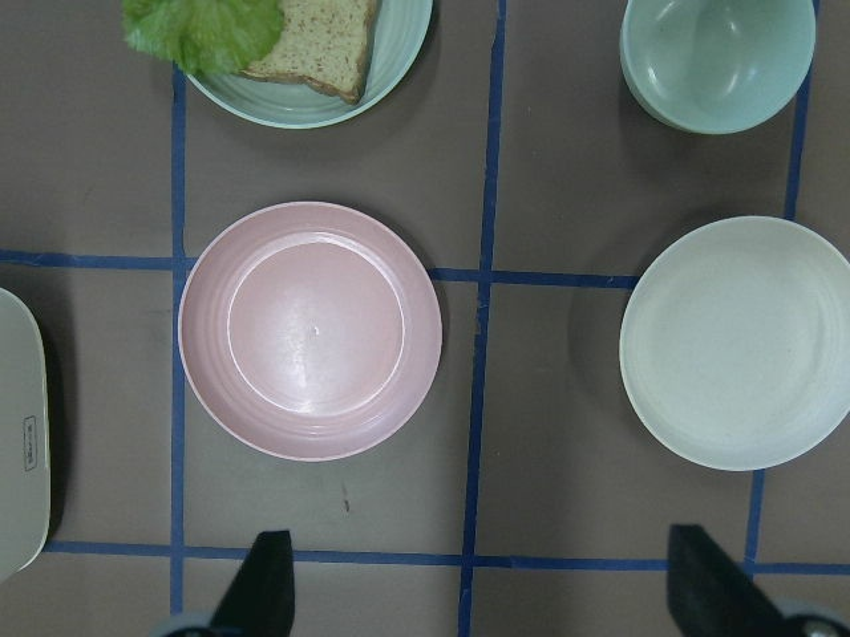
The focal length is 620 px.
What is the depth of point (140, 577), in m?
0.52
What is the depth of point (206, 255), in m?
0.47
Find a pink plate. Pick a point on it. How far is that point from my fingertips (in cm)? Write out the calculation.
Where the fingertips would meet: pixel (476, 541), depth ≈ 16.0 cm
Pink plate: pixel (310, 329), depth ≈ 49.9 cm
Forward = object depth - fingertip depth = 49.9 - 16.0 = 33.9 cm
Right of the fingertips ≈ -10.8 cm
Down from the fingertips ≈ -5.0 cm
Total distance = √(forward² + right² + down²) = √(33.9² + (-10.8)² + (-5.0)²) = 35.9 cm
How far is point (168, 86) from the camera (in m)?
0.47
